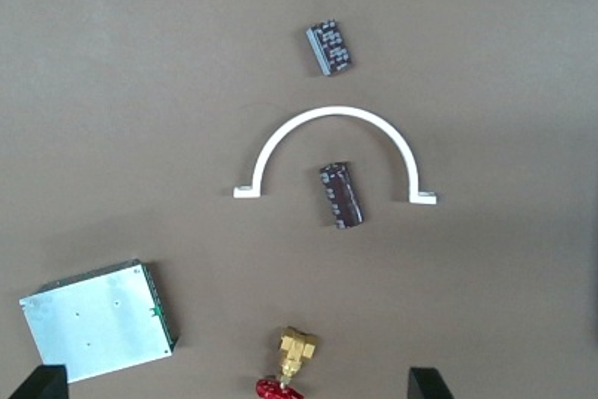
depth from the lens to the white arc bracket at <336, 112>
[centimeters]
55.3
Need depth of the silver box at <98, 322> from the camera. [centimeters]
57.3
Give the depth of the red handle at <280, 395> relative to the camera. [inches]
23.2
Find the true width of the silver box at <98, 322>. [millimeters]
133
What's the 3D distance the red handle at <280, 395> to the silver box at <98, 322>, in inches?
7.8
